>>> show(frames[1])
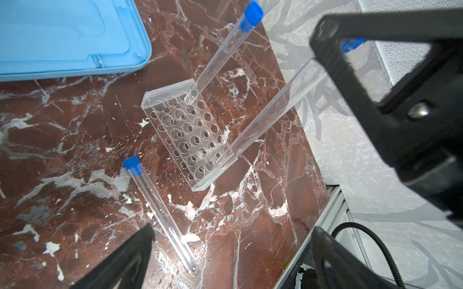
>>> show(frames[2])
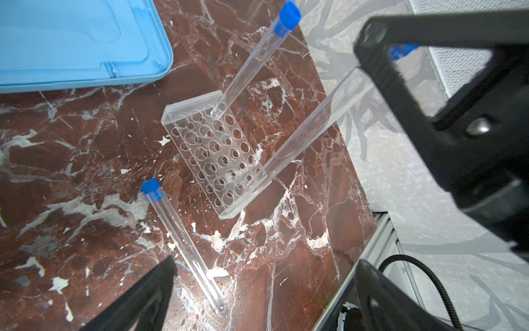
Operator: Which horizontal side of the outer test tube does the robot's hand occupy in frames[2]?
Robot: right
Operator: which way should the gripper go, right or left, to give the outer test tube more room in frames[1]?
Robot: right
